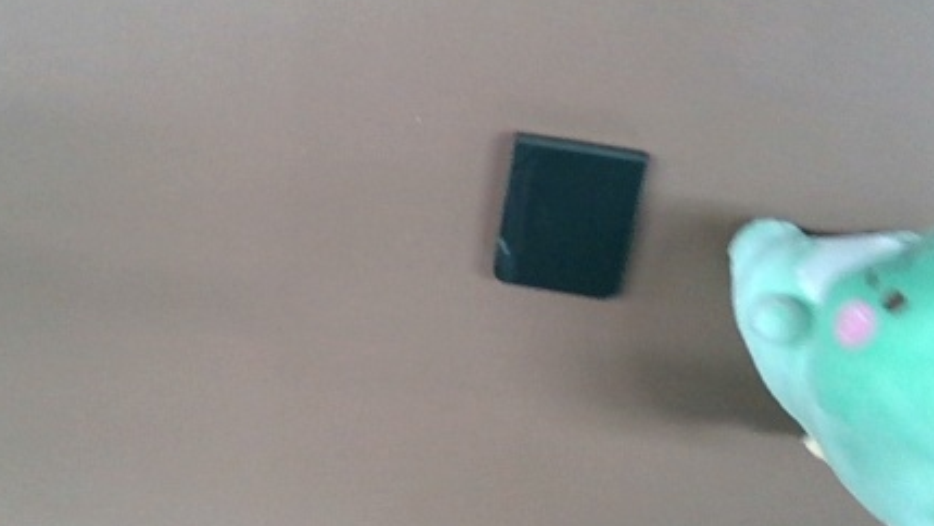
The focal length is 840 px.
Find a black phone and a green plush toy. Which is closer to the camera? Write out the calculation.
Black phone: pixel (570, 214), depth ≈ 46.5 cm
Green plush toy: pixel (913, 383), depth ≈ 29.6 cm
Depths: 29.6 < 46.5
Closer to the camera: green plush toy
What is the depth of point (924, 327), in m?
0.297
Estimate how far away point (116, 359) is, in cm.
54.5
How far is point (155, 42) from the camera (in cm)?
48.1
